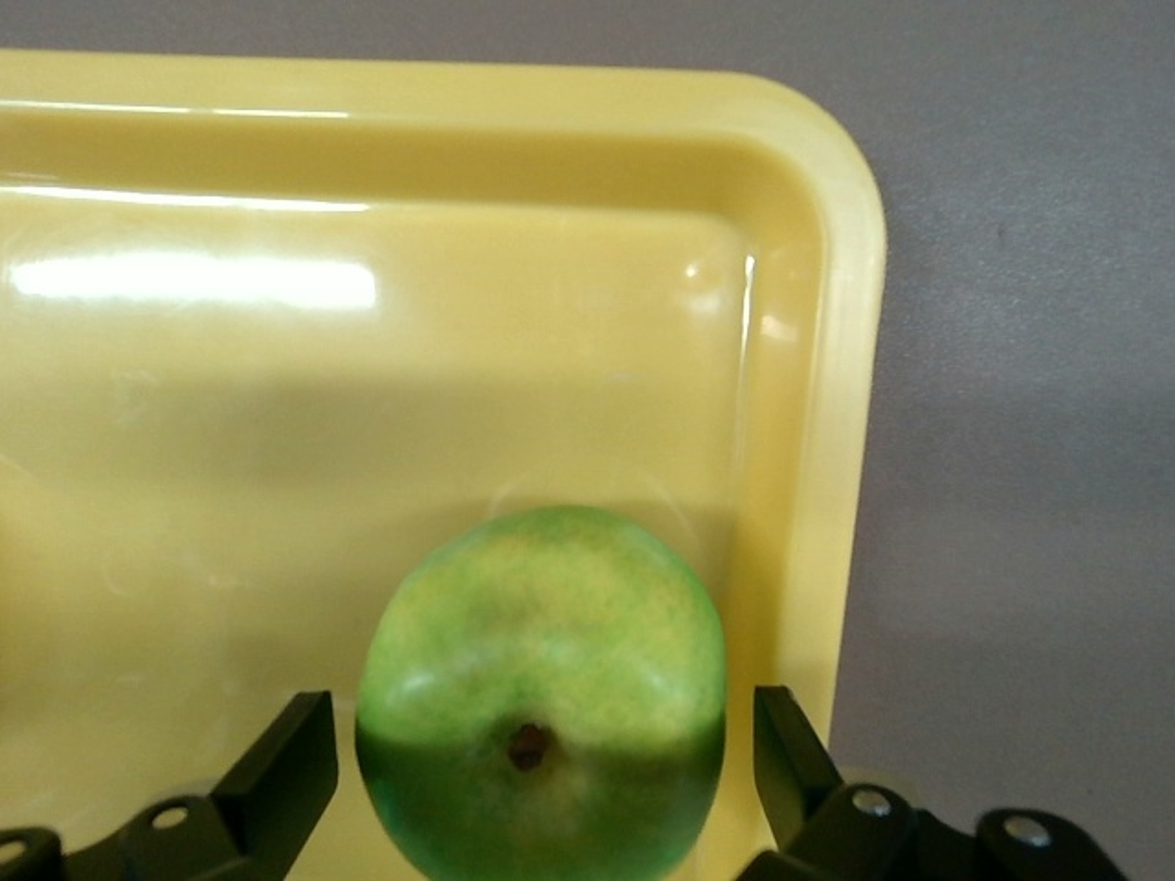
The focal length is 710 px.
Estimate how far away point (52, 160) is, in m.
0.18
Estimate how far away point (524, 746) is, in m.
0.13
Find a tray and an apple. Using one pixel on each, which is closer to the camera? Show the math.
Tray: at (336, 312), depth: about 18.6 cm
Apple: at (540, 724), depth: about 12.8 cm
Compare the depths: 12.8 < 18.6
Answer: apple
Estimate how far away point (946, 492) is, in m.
0.18
